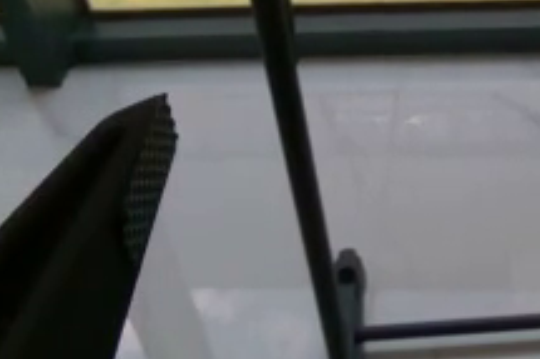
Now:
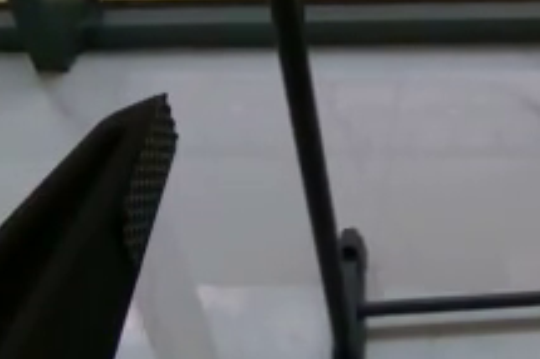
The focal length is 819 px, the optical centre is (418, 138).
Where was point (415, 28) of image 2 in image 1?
[413, 36]
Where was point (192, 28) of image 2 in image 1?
[185, 38]
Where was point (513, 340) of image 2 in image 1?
out of view
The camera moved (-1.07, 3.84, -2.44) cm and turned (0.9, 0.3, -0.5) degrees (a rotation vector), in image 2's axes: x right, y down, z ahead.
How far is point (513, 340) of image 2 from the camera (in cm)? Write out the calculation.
Same point in image 1: out of view, so can't triangulate
Estimated depth ≈ 98.8 cm
